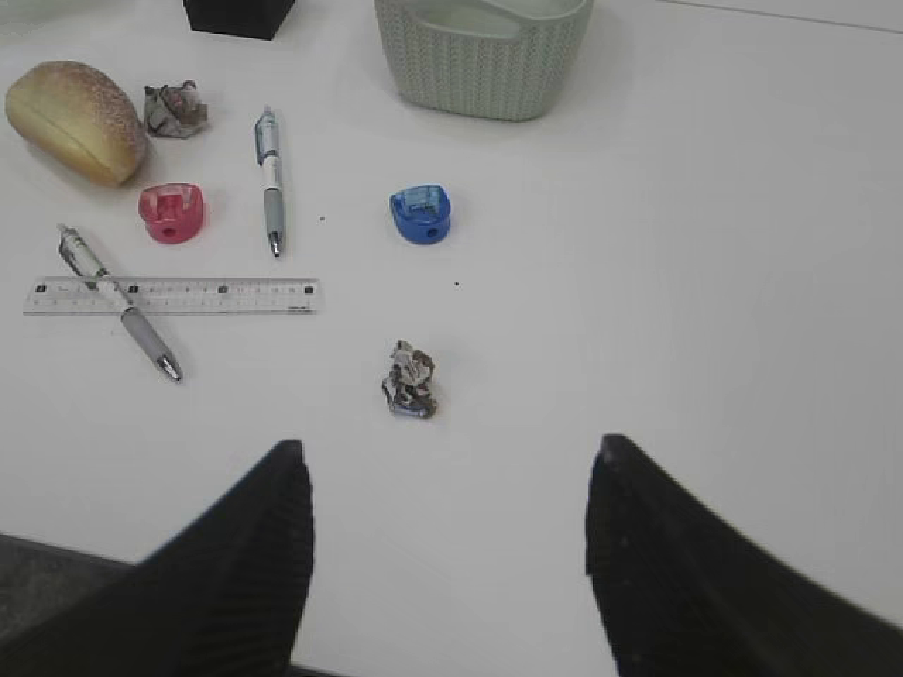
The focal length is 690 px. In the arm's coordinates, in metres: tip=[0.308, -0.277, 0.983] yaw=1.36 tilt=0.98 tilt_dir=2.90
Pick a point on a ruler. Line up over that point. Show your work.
Ruler: at (51, 295)
Where the gripper would land: (419, 632)
Gap right in the image ≈ -0.217 m
Gap up in the image ≈ 0.187 m
Image right, in the arm's axes = (cos(yaw), sin(yaw)) = (cos(1.36), sin(1.36)) = (0.209, 0.978)
Image up, in the arm's axes = (-sin(yaw), cos(yaw)) = (-0.978, 0.209)
Move = gap right × image right + gap up × image up = -0.217 × (0.209, 0.978) + 0.187 × (-0.978, 0.209) = (-0.228, -0.173) m
Target = tip + move = (0.308, -0.277) + (-0.228, -0.173) = (0.080, -0.450) m
Distance to move = √((-0.228)² + (-0.173)²) = 0.286 m
Lined up before moving (within 0.02 m)? 0.286 ≥ 0.02, so no
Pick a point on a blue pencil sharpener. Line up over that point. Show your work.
Blue pencil sharpener: at (421, 210)
Where the gripper would land: (419, 632)
Gap right in the image ≈ -0.002 m
Gap up in the image ≈ 0.246 m
Image right, in the arm's axes = (cos(yaw), sin(yaw)) = (cos(1.36), sin(1.36)) = (0.209, 0.978)
Image up, in the arm's axes = (-sin(yaw), cos(yaw)) = (-0.978, 0.209)
Move = gap right × image right + gap up × image up = -0.002 × (0.209, 0.978) + 0.246 × (-0.978, 0.209) = (-0.241, 0.049) m
Target = tip + move = (0.308, -0.277) + (-0.241, 0.049) = (0.067, -0.228) m
Distance to move = √((-0.241)² + 0.049²) = 0.246 m
Lined up before moving (within 0.02 m)? 0.246 ≥ 0.02, so no
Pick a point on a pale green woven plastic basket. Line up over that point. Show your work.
Pale green woven plastic basket: at (494, 59)
Where the gripper would land: (419, 632)
Gap right in the image ≈ 0.047 m
Gap up in the image ≈ 0.353 m
Image right, in the arm's axes = (cos(yaw), sin(yaw)) = (cos(1.36), sin(1.36)) = (0.209, 0.978)
Image up, in the arm's axes = (-sin(yaw), cos(yaw)) = (-0.978, 0.209)
Move = gap right × image right + gap up × image up = 0.047 × (0.209, 0.978) + 0.353 × (-0.978, 0.209) = (-0.335, 0.120) m
Target = tip + move = (0.308, -0.277) + (-0.335, 0.120) = (-0.027, -0.157) m
Distance to move = √((-0.335)² + 0.120²) = 0.356 m
Lined up before moving (within 0.02 m)? 0.356 ≥ 0.02, so no
